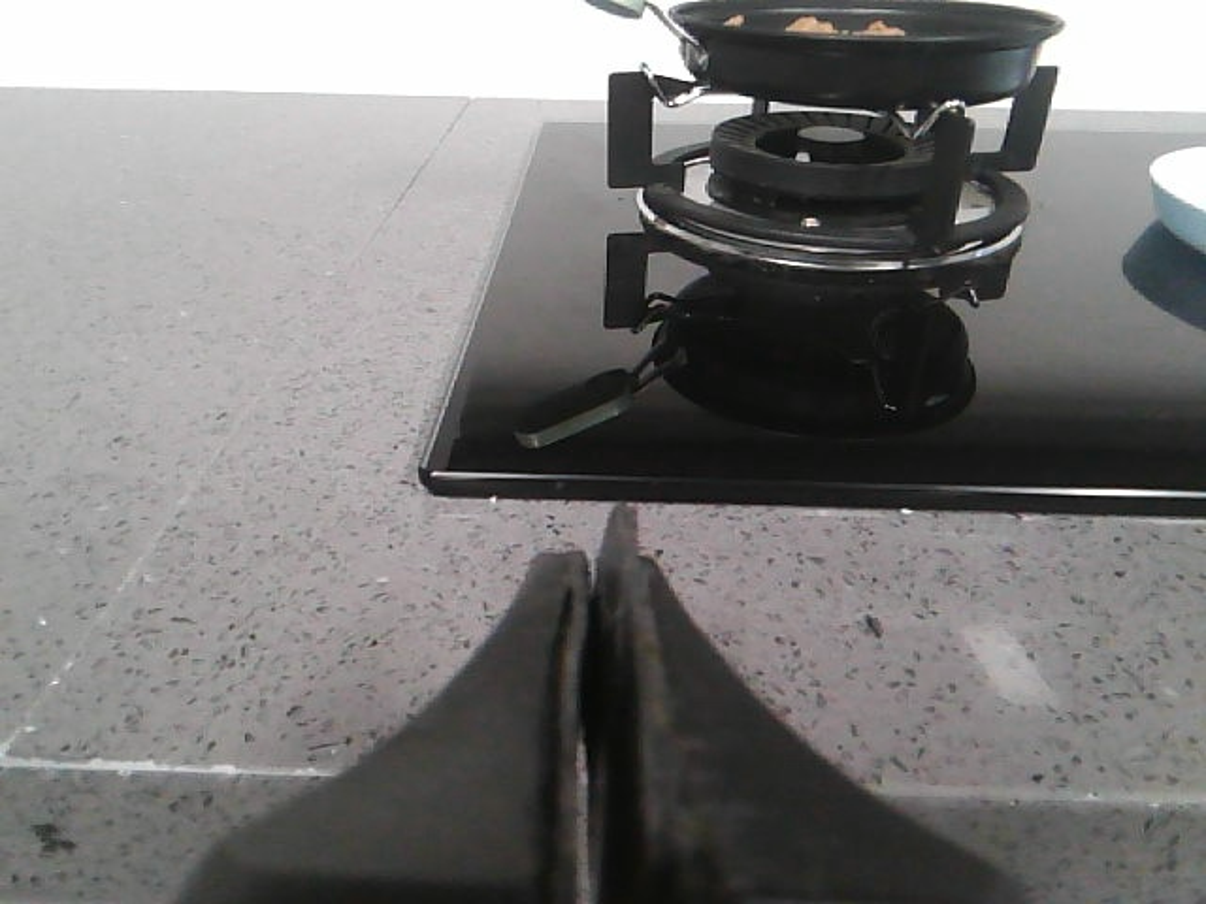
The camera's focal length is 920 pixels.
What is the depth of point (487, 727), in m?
0.075
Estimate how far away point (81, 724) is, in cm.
17.7
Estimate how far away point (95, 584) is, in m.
0.211
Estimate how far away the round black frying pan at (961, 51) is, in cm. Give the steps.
Real size ~ 13.7 cm
Edges: (684, 54), (1037, 54)
Size in pixels = 1037 - 684 = 353 px
Depth = focal length * real size / size in pixels = 920 * 13.7 / 353 = 35.7 cm
